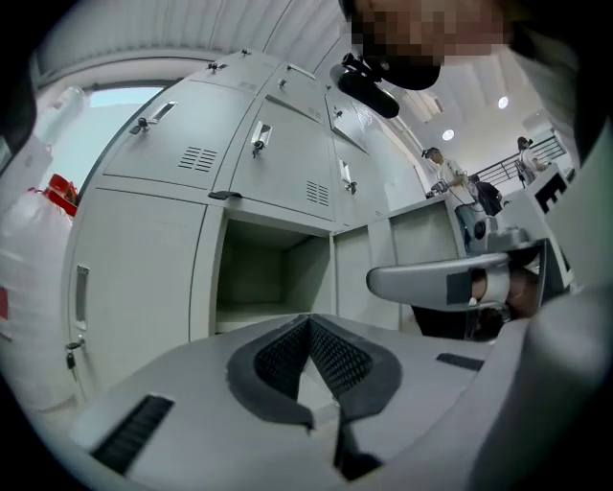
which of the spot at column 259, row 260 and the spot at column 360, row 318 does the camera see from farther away spot at column 259, row 260
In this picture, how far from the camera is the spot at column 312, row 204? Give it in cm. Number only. 34.2
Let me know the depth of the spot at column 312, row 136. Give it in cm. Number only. 42.4
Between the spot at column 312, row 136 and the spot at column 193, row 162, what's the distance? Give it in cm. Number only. 37.9
